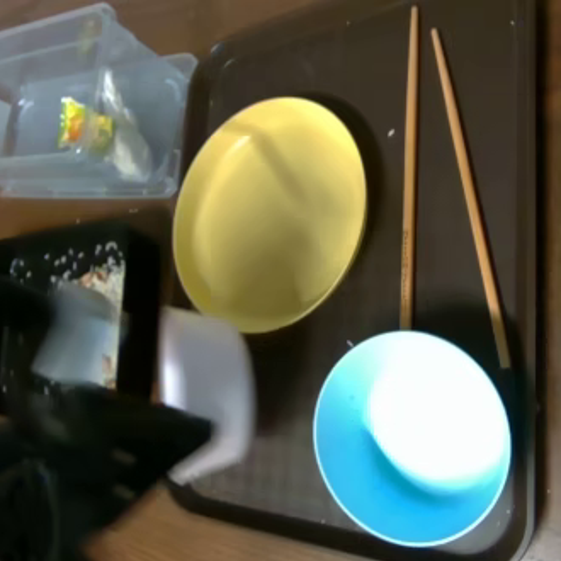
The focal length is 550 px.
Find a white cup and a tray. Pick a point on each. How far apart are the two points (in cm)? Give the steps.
White cup: at (204, 362), depth ≈ 34.4 cm
Tray: at (325, 56), depth ≈ 43.4 cm
Difference across the image ≈ 24.4 cm
Depth difference = 43.4 - 34.4 = 9.0 cm
Straight-line distance = √(difference across the image² + depth difference²) = √(24.4² + 9.0²) = 26.0 cm
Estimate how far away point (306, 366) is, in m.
0.408
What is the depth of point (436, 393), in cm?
34.8
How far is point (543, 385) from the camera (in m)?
0.322
